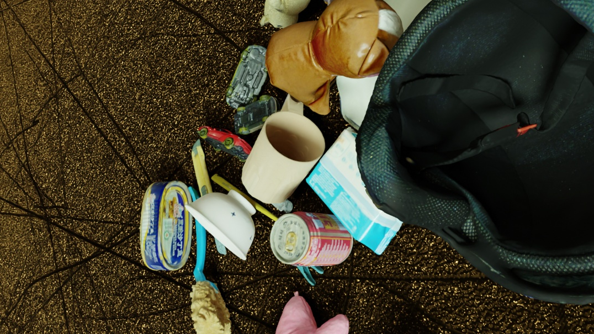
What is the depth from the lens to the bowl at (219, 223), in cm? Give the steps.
Opposite edges: (187, 204), (246, 258)
True span across the view ≈ 11.8 cm
Apparent span = √((246 - 187)² + (258 - 204)²) = 80 px
Focal length ≈ 510 px
Depth = focal length · true span / apparent span = 510 · 11.8 / 80 = 75.2 cm
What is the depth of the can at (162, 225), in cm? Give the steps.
Opposite edges: (165, 182), (165, 270)
True span across the view ≈ 14.7 cm
Apparent span = 270 - 182 = 88 px
Depth = focal length · true span / apparent span = 510 · 14.7 / 88 = 85.2 cm
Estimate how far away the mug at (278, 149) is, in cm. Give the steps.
Opposite edges: (308, 119), (250, 195)
True span across the view ≈ 13.0 cm
Apparent span = √((308 - 250)² + (195 - 119)²) = 96 px
Depth = focal length · true span / apparent span = 510 · 13.0 / 96 = 69.1 cm
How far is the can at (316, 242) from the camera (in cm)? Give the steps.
Opposite edges: (269, 239), (352, 239)
True span across the view ≈ 10.4 cm
Apparent span = 352 - 269 = 83 px
Depth = focal length · true span / apparent span = 510 · 10.4 / 83 = 63.9 cm
